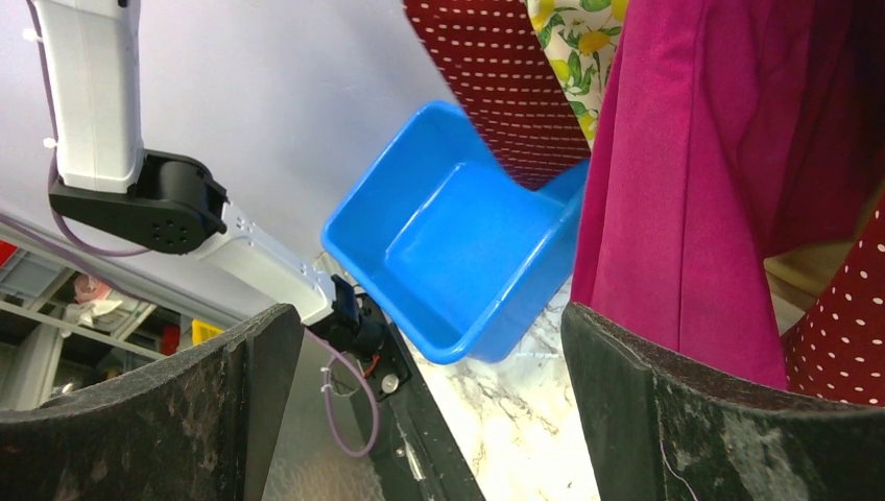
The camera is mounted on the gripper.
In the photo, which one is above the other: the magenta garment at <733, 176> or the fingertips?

The magenta garment at <733, 176>

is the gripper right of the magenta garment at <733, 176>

No

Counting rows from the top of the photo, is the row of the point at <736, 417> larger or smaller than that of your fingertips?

Larger

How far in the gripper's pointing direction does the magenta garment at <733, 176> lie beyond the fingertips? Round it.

8 centimeters

